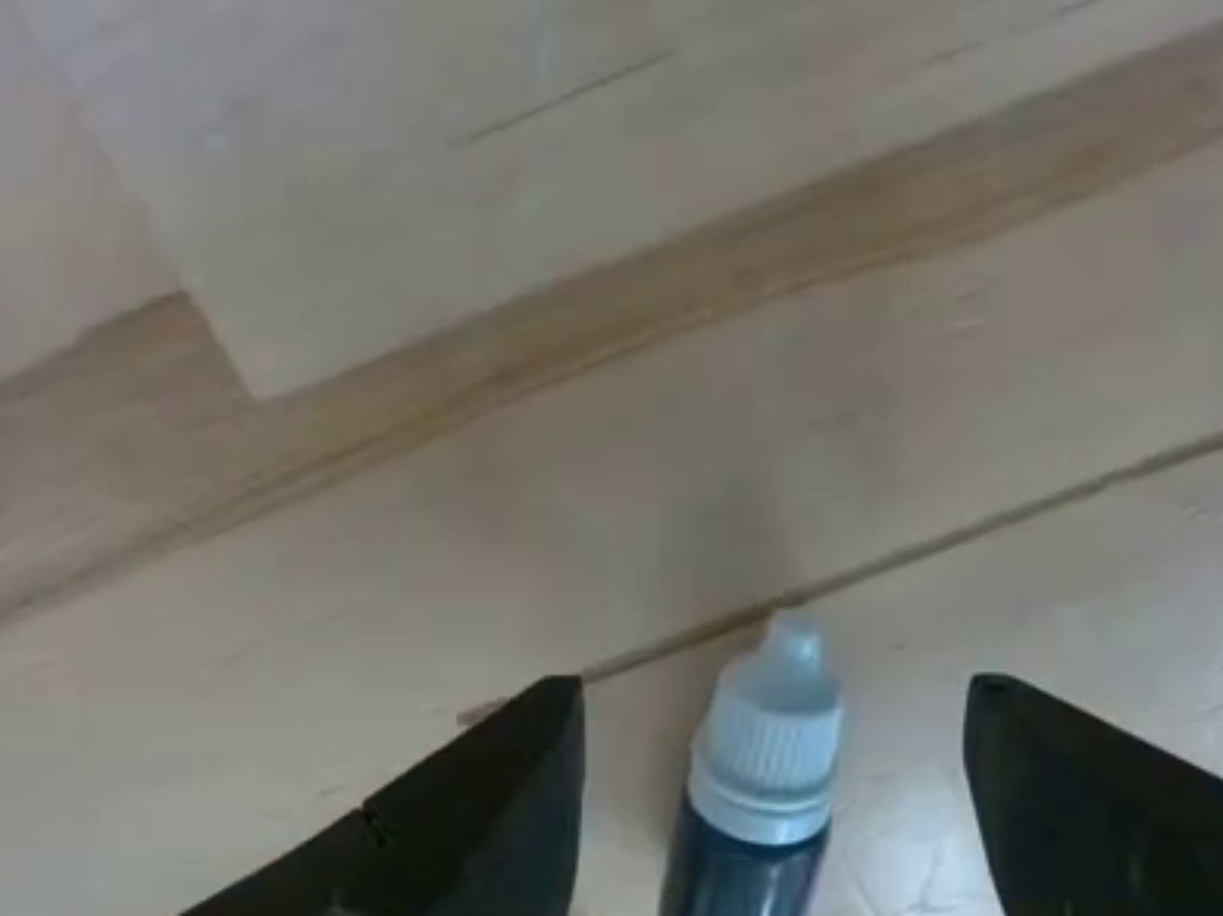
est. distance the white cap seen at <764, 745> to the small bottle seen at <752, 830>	11 millimetres.
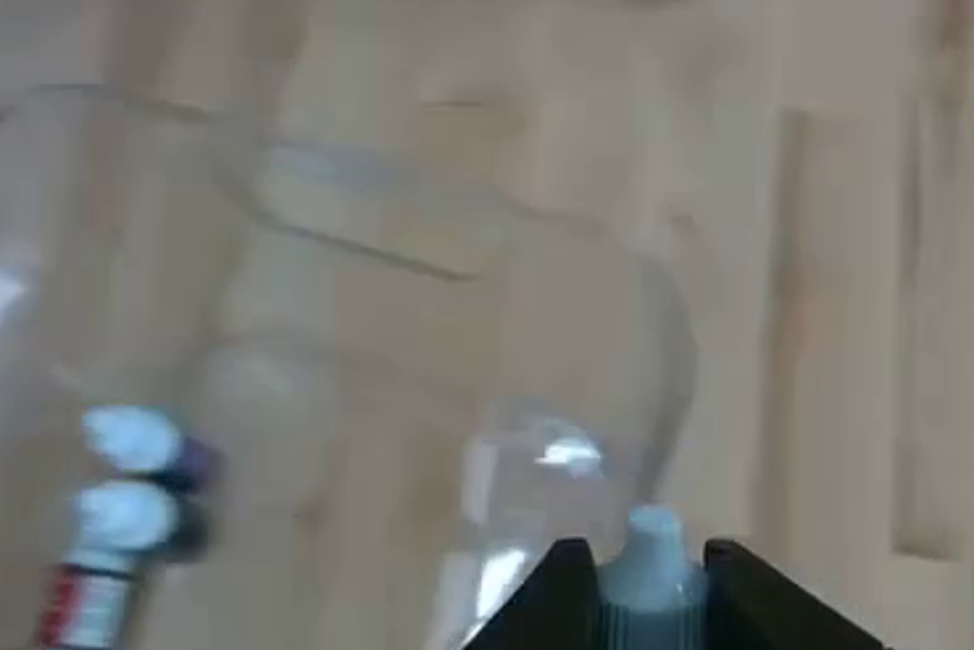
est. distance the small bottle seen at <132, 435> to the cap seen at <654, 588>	187 millimetres.
